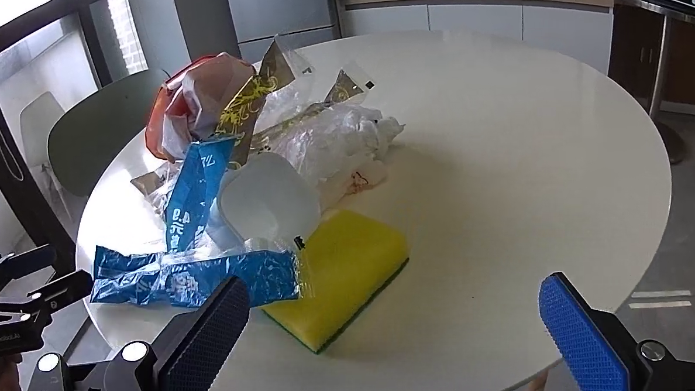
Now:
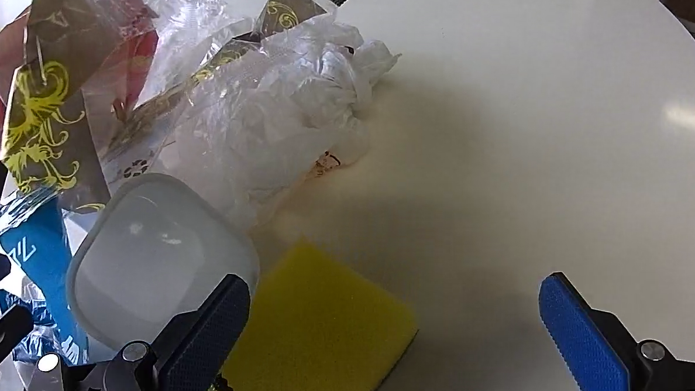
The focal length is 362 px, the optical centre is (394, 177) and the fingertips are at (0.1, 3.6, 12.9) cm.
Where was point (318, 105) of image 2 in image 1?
[357, 144]
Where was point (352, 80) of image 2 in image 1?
[376, 134]
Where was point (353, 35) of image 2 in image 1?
[377, 113]
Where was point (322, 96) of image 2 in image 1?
[359, 139]
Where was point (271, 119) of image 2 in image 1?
[332, 147]
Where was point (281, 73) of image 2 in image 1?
[338, 126]
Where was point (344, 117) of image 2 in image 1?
[371, 155]
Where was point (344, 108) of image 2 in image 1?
[372, 150]
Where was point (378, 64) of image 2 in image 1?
[392, 128]
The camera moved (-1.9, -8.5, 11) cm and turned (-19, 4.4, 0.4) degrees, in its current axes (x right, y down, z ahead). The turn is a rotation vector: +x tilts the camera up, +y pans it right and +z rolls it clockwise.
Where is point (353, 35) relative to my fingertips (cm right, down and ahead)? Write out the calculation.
In image 1: (377, 113)
Lens distortion: too large to triangulate
Estimated depth ≈ 18.6 cm
Right of the camera ≈ -2.2 cm
Down from the camera ≈ -7.7 cm
Offset = (right, down, depth) - fingertips = (-2.2, -7.7, 18.6) - (0.1, 3.6, 12.9) = (-2.3, -11.3, 5.7) cm
Is that point where the fingertips would close? no
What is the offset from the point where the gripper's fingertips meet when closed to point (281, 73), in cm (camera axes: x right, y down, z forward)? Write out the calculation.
In image 1: (338, 126)
Lens distortion: too large to triangulate
Estimated depth ≈ 14.8 cm
Right of the camera ≈ -5.0 cm
Down from the camera ≈ -4.5 cm
Offset = (right, down, depth) - fingertips = (-5.0, -4.5, 14.8) - (0.1, 3.6, 12.9) = (-5.1, -8.1, 1.9) cm
Is that point where the fingertips would close? no
